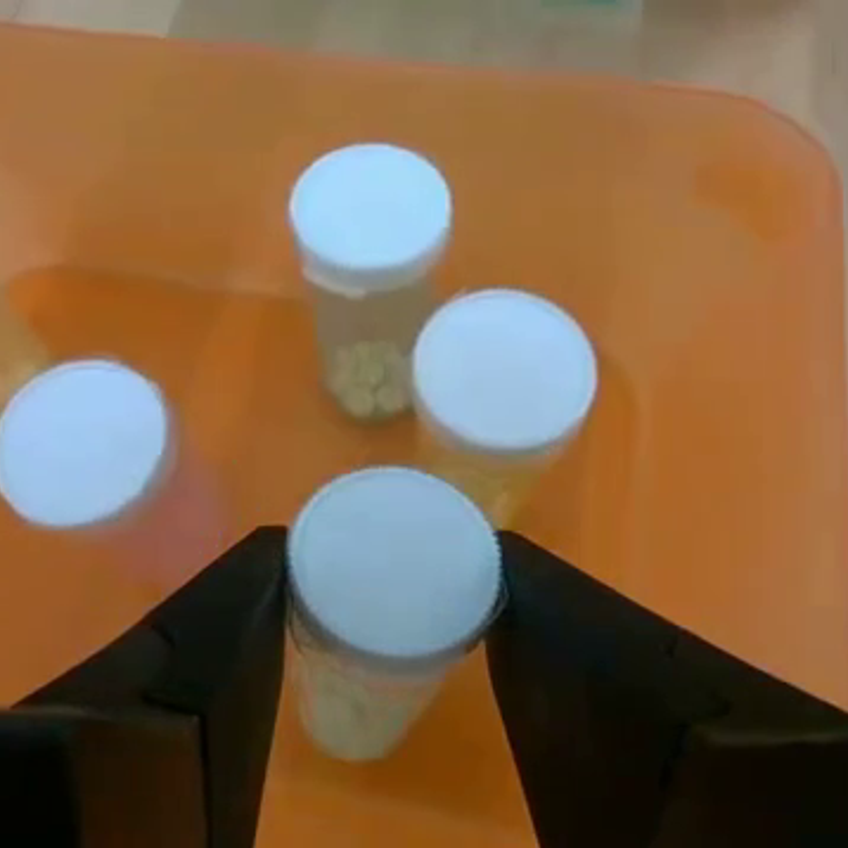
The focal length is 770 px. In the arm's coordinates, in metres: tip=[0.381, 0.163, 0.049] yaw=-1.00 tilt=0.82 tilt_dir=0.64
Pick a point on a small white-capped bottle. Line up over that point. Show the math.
Small white-capped bottle: pixel (373, 190)
Spot straight below the gripper: (390, 568)
Error right in the picture ≈ 0.000 m
Error up in the picture ≈ 0.059 m
Picture right, in the arm's axes = (cos(yaw), sin(yaw)) = (cos(-1.00), sin(-1.00)) = (0.540, -0.841)
Picture up, in the arm's axes = (-sin(yaw), cos(yaw)) = (0.841, 0.540)
Move = error right · picture right + error up · picture up = 0.000 · (0.540, -0.841) + 0.059 · (0.841, 0.540) = (0.050, 0.032) m
Goal = tip + move = (0.381, 0.163) + (0.050, 0.032) = (0.431, 0.195) m
Distance to move = √(0.050² + 0.032²) = 0.059 m
Lined up before the move (within 0.02 m)? 0.059 ≥ 0.02, so no
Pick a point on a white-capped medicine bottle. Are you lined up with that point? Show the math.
White-capped medicine bottle: pixel (394, 557)
Spot straight below the gripper: (390, 568)
Error right in the picture ≈ 0.000 m
Error up in the picture ≈ -0.005 m
Picture right, in the arm's axes = (cos(yaw), sin(yaw)) = (cos(-1.00), sin(-1.00)) = (0.540, -0.841)
Picture up, in the arm's axes = (-sin(yaw), cos(yaw)) = (0.841, 0.540)
Move = error right · picture right + error up · picture up = 0.000 · (0.540, -0.841) + (-0.005) · (0.841, 0.540) = (-0.004, -0.003) m
Goal = tip + move = (0.381, 0.163) + (-0.004, -0.003) = (0.377, 0.160) m
Distance to move = √((-0.004)² + (-0.003)²) = 0.005 m
Lined up (within 0.02 m)? 0.005 < 0.02, so yes
